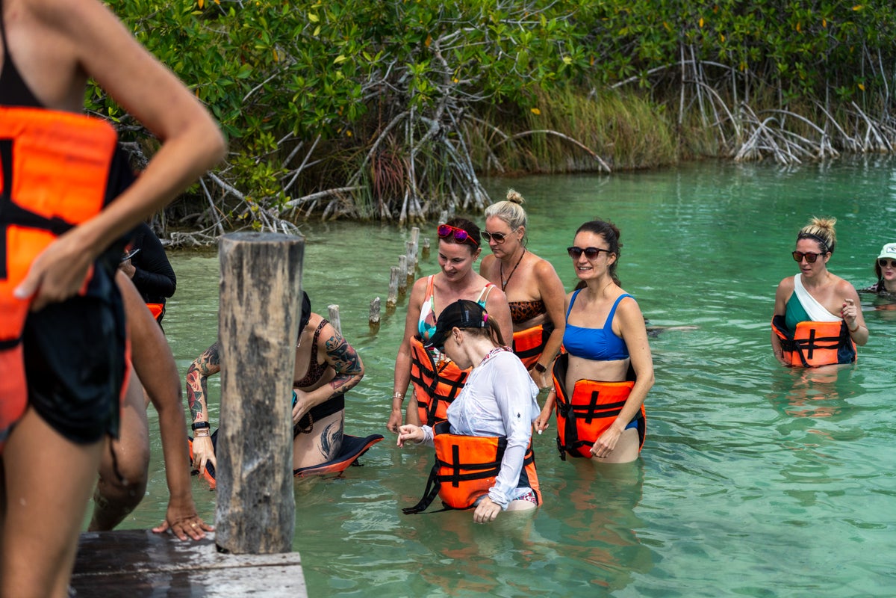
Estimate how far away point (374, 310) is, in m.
9.38
